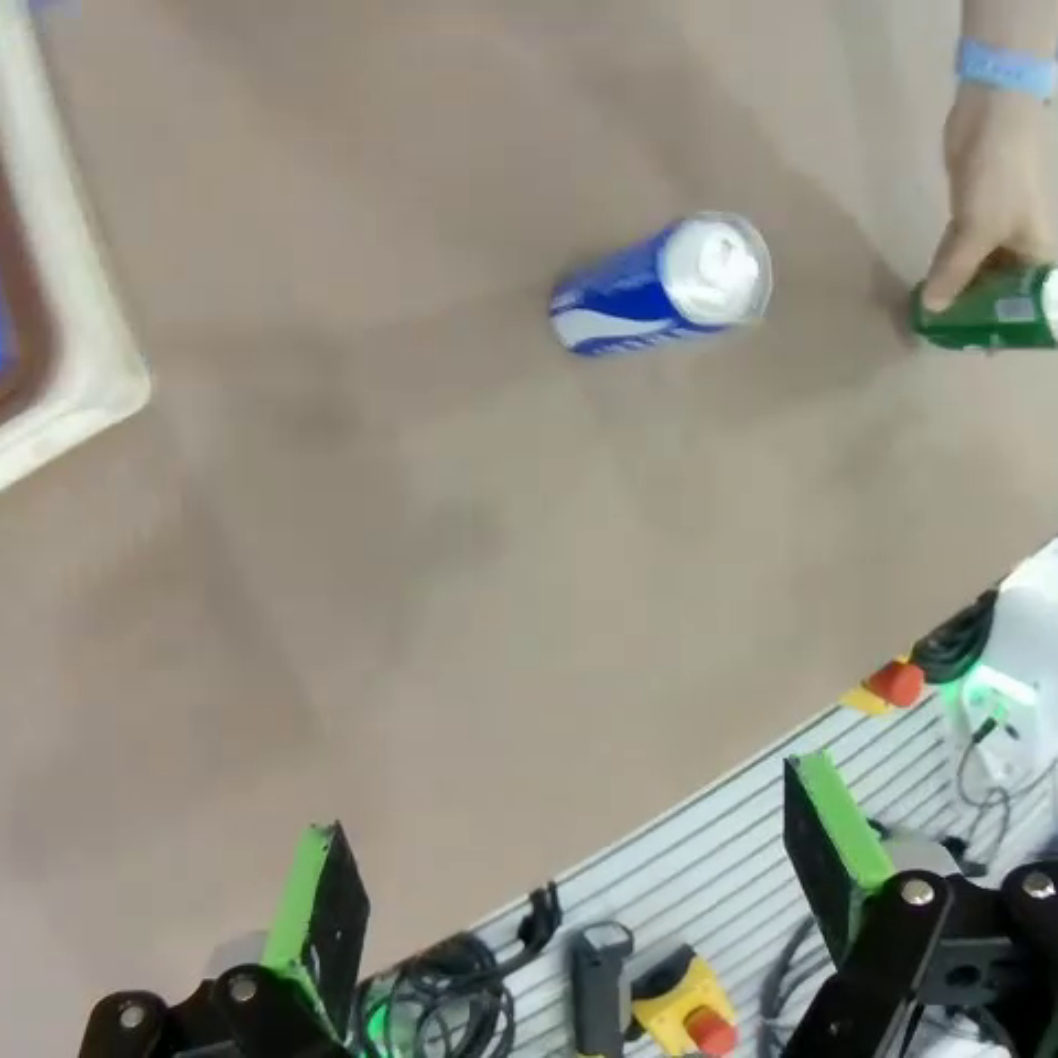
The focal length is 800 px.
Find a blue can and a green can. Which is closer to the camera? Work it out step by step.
Blue can: at (664, 287), depth: about 31.6 cm
Green can: at (1003, 307), depth: about 41.9 cm
Depths: 31.6 < 41.9
Closer: blue can
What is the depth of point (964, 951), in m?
0.085
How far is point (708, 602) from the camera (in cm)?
48.7
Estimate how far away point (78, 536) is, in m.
0.347
